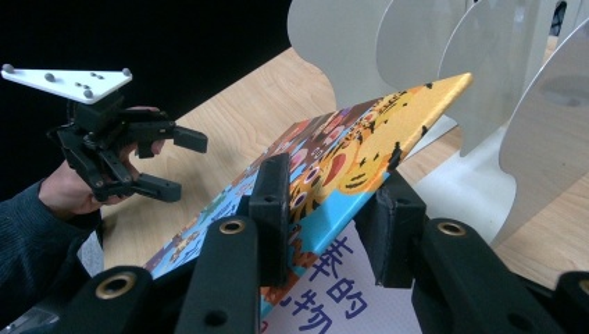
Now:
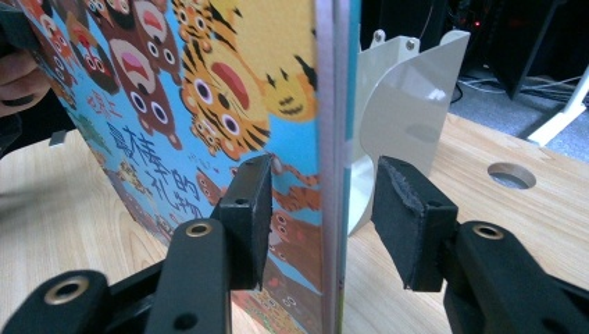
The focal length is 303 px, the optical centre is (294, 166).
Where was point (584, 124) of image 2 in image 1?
out of view
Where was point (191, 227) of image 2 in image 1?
on the gripper
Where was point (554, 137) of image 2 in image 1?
out of view
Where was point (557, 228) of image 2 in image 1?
out of view
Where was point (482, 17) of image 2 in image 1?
out of view
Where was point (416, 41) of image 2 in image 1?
out of view
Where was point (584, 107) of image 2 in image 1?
out of view
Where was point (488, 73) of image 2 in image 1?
out of view
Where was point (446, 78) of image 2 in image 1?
out of view
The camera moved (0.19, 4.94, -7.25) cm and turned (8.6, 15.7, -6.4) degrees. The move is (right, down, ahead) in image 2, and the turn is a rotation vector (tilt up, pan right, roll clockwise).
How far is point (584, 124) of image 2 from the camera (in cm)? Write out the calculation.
In image 1: out of view, so can't triangulate
Depth ~ 142.3 cm
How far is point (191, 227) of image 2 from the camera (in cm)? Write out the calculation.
In image 1: it moves with the camera, so can't triangulate
Depth ~ 6.9 cm
